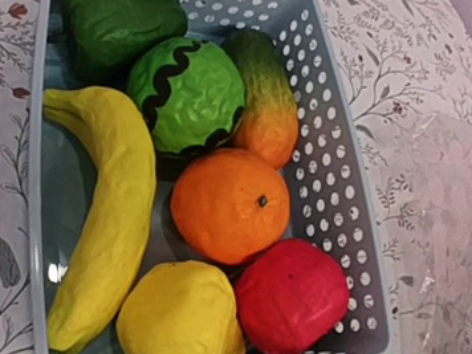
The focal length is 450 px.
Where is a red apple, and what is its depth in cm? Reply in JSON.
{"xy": [293, 291], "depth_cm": 24.8}
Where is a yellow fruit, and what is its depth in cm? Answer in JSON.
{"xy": [179, 330], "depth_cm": 21.7}
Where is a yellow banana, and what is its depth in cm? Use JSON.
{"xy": [100, 114], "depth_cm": 25.0}
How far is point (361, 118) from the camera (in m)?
0.43
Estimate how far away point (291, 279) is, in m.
0.25
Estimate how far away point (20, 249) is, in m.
0.26
